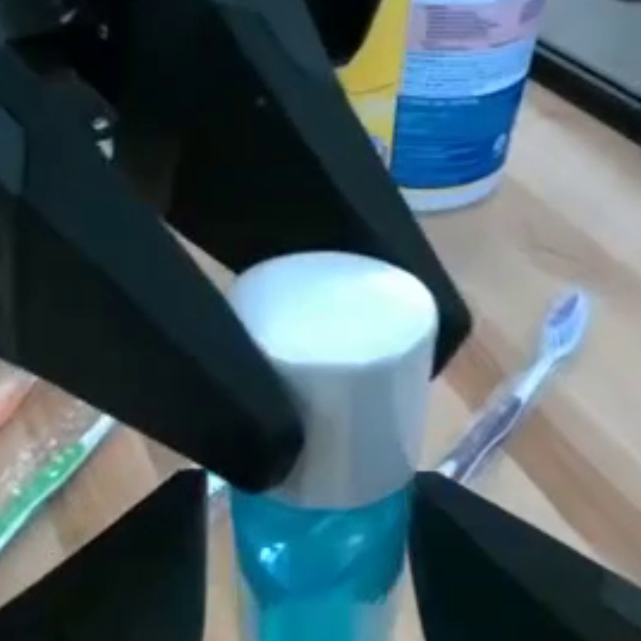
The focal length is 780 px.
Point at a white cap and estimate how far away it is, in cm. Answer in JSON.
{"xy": [338, 314], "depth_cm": 7.9}
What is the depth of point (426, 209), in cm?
42.8
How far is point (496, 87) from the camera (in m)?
0.385
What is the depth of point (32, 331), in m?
0.089
